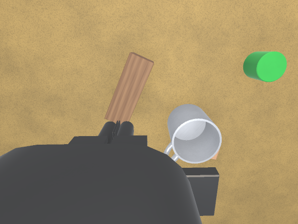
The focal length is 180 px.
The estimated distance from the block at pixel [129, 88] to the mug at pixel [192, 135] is 16.4 cm.
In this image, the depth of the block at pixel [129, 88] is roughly 27.3 cm.
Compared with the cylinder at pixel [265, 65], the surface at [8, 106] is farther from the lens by 7.1 cm.
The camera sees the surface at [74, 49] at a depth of 31.3 cm.
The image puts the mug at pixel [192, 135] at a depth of 35.7 cm.
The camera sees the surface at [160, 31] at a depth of 30.2 cm.
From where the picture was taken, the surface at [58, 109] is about 34.7 cm away.
